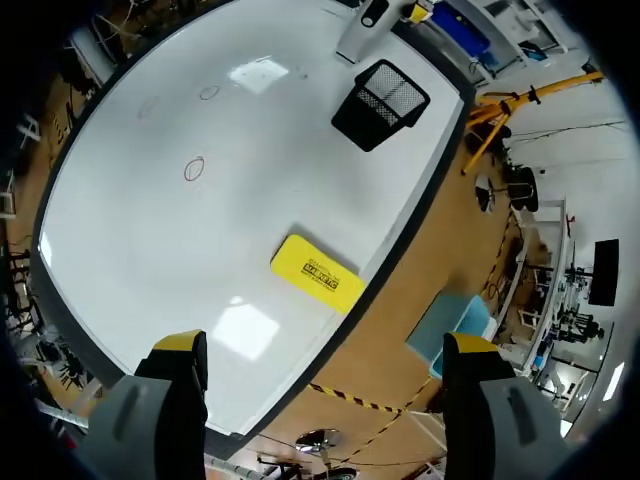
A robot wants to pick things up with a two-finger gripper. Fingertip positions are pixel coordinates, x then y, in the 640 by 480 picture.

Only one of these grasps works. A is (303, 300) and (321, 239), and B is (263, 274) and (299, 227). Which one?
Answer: A

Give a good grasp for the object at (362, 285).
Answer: [[301, 298], [332, 250]]

